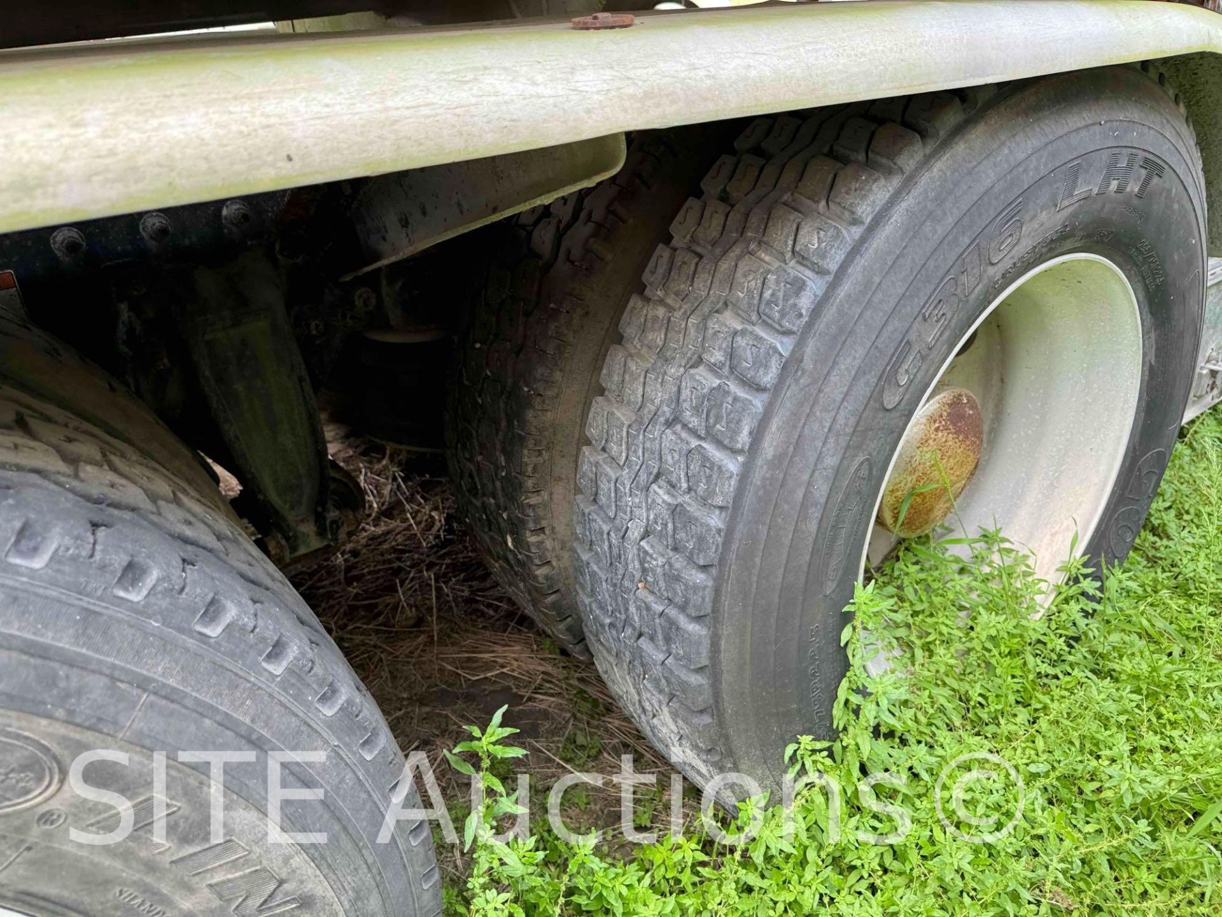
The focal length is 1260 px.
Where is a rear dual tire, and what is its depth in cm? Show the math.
Position in the image: (847, 374)
Endpoints: (597, 663), (1130, 66)
Size in pixels = sqrt((1130 - 597)^2 + (663 - 66)^2) = 800 px
True size ≈ 86.1 cm
Distance = focal length * true size / size in pixels = 1260 * 86.1 / 800 = 135.6 cm
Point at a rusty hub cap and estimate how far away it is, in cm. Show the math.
Position in the image: (932, 463)
Endpoints: (898, 535), (968, 391)
Size in pixels = sqrt((968 - 898)^2 + (535 - 391)^2) = 160 px
True size ≈ 21.3 cm
Distance = focal length * true size / size in pixels = 1260 * 21.3 / 160 = 167.7 cm
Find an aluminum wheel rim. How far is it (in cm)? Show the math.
Position in the image: (1042, 409)
Endpoints: (1004, 533), (1094, 255)
Size in pixels = sqrt((1094 - 1004)^2 + (533 - 255)^2) = 292 px
True size ≈ 42.0 cm
Distance = focal length * true size / size in pixels = 1260 * 42.0 / 292 = 181.2 cm
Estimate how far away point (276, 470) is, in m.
1.53
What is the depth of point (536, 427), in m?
1.54
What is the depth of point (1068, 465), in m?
1.83
